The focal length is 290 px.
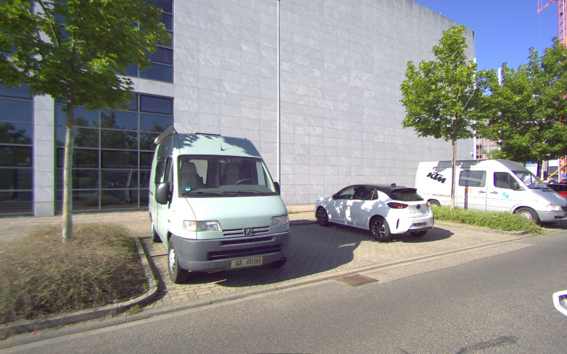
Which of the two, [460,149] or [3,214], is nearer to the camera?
[3,214]

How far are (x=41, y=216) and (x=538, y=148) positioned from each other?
73.2 feet

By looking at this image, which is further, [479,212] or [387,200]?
[479,212]

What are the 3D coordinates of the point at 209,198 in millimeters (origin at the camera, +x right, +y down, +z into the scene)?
(-1160, 285, 4419)

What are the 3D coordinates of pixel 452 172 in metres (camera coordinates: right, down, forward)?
(6.64, -0.27, 11.57)

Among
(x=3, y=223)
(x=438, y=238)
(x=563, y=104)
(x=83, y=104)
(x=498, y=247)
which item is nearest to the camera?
(x=83, y=104)

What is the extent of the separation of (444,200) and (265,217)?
36.8 feet

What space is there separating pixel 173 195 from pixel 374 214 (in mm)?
5535

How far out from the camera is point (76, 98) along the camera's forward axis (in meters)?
5.13

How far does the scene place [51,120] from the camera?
11788 millimetres

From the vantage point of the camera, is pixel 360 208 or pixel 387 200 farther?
pixel 360 208

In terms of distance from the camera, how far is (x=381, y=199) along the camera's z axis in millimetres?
7721

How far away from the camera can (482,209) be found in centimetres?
1048

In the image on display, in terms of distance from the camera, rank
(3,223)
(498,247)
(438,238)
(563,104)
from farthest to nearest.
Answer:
1. (563,104)
2. (3,223)
3. (438,238)
4. (498,247)

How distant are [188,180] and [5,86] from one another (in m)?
3.19

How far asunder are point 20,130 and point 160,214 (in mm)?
32250

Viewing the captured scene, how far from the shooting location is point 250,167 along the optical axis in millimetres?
6321

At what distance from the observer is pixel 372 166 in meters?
21.2

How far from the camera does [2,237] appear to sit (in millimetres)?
7108

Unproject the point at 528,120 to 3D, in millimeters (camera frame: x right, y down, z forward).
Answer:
(12565, -2902, 15033)

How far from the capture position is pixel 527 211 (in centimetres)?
1034

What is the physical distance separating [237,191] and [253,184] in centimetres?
70

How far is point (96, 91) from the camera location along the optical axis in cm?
565
